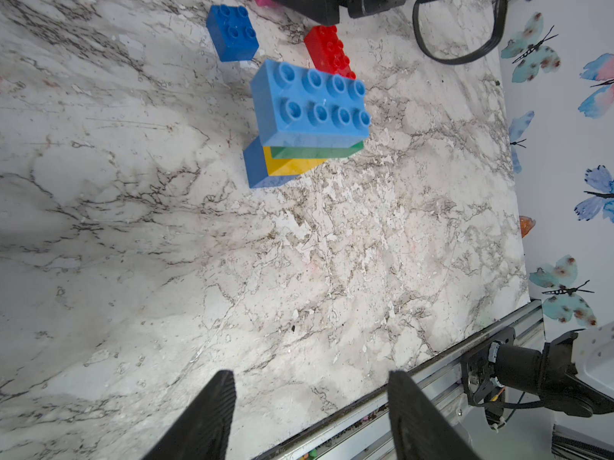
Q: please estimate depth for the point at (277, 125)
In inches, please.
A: It's 4.7 in away.
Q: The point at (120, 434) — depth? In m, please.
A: About 0.165 m from the camera.
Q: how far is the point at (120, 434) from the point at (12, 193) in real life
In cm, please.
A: It's about 15.2 cm.
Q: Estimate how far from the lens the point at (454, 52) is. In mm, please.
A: Estimated at 491 mm.
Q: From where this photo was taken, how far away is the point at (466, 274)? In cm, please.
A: Estimated at 43.3 cm.
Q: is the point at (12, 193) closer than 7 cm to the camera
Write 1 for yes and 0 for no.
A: 0
